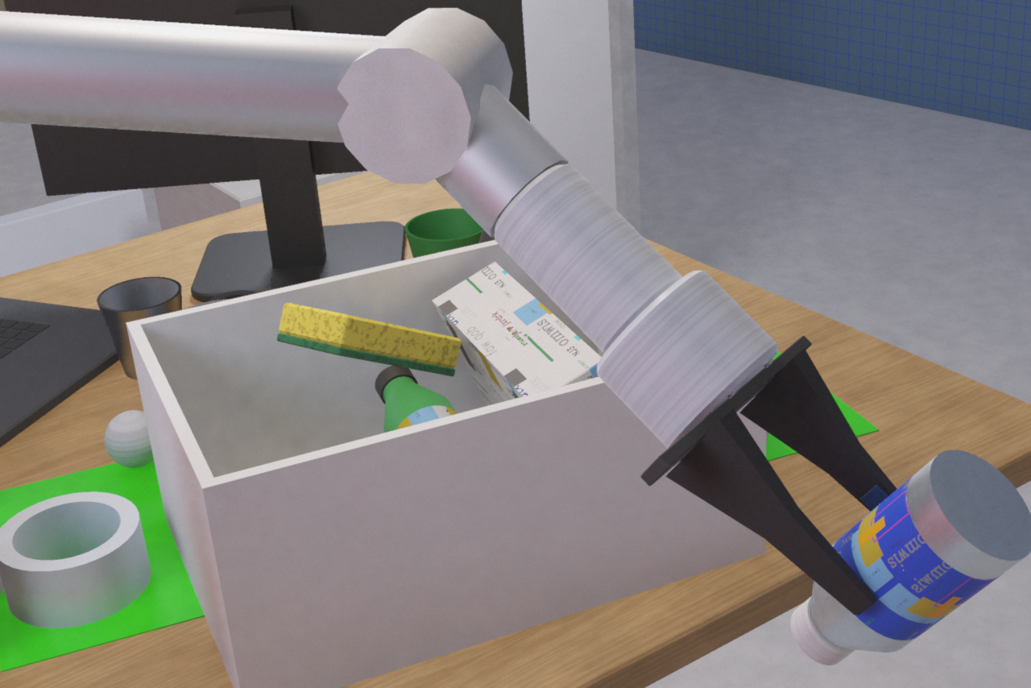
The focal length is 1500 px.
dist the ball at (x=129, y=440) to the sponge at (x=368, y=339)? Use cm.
29.4 centimeters
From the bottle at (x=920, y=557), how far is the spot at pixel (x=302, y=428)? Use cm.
66.0 centimeters
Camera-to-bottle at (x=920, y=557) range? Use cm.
60.3 centimeters
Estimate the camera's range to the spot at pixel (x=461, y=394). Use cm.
122.1 centimeters
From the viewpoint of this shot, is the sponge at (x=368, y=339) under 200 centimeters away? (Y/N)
Y
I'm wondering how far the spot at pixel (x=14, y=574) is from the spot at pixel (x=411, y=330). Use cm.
32.2 centimeters
